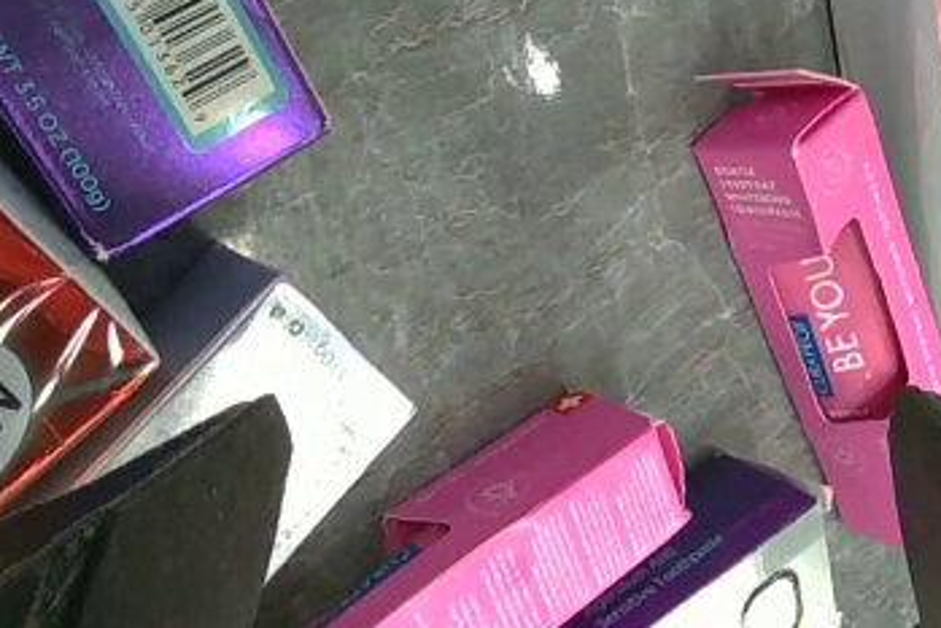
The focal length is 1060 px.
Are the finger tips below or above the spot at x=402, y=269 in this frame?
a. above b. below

b. below

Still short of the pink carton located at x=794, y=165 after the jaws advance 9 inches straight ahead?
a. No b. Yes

a. No

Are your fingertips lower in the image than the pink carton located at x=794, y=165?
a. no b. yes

b. yes

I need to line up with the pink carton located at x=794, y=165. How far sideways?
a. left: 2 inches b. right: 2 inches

b. right: 2 inches

